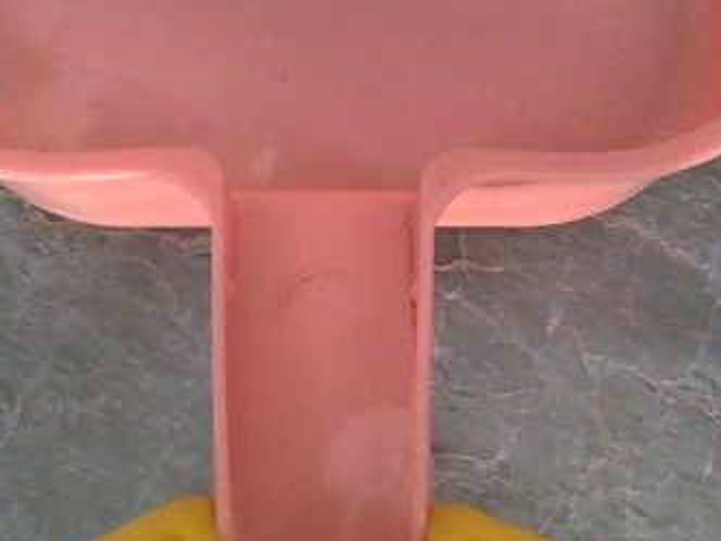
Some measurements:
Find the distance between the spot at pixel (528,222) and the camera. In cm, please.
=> 13 centimeters from the camera.
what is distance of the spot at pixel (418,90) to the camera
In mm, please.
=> Depth: 137 millimeters.
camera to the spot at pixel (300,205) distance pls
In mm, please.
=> Looks like 94 millimeters.
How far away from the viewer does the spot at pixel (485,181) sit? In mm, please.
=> That's 95 millimeters.
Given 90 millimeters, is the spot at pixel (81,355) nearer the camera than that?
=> No
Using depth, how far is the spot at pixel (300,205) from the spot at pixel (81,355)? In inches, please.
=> It comes to 2 inches.
